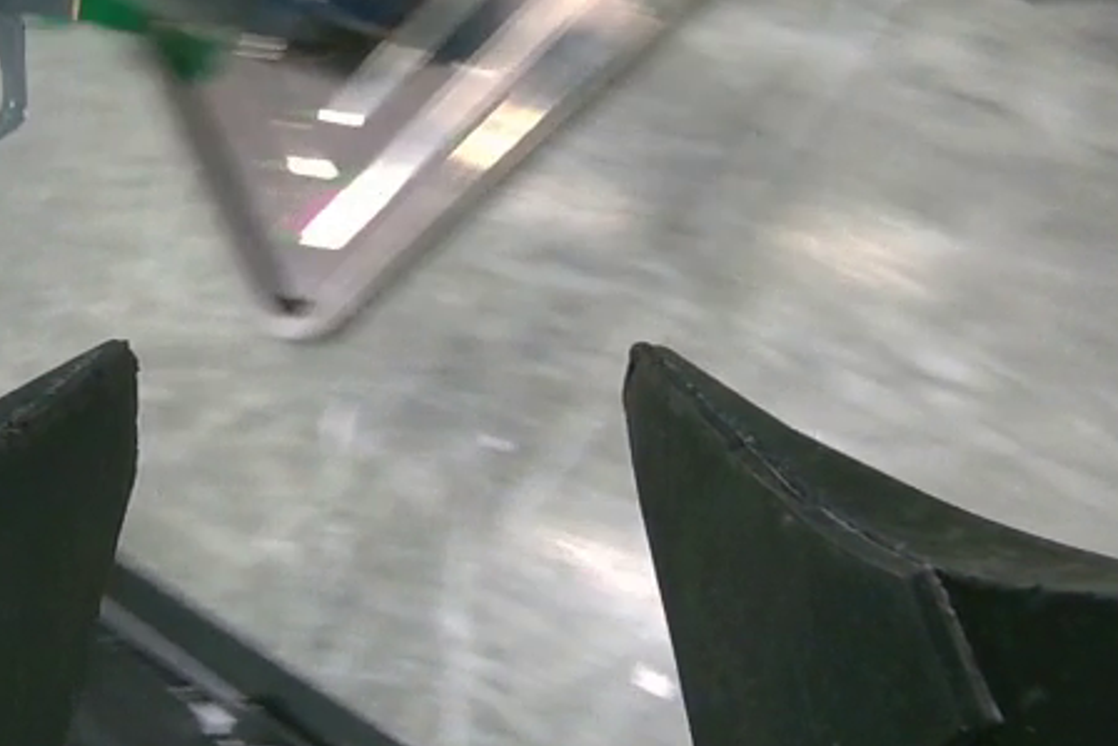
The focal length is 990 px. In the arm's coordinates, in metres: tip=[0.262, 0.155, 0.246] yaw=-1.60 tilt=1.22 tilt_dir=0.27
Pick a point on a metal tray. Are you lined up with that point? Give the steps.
Metal tray: pixel (338, 150)
Spot straight below the gripper: (845, 431)
Offset right in the image ≈ -0.225 m
Offset up in the image ≈ 0.144 m
Image right, in the arm's axes = (cos(yaw), sin(yaw)) = (cos(-1.60), sin(-1.60)) = (-0.029, -1.000)
Image up, in the arm's axes = (-sin(yaw), cos(yaw)) = (1.000, -0.029)
Move = offset right * image right + offset up * image up = -0.225 * (-0.029, -1.000) + 0.144 * (1.000, -0.029) = (0.151, 0.221) m
Goal = tip + move = (0.262, 0.155) + (0.151, 0.221) = (0.413, 0.376) m
Length of the move = sqrt(0.151^2 + 0.221^2) = 0.268 m
Lined up (within 0.02 m)? 0.268 >= 0.02, so no
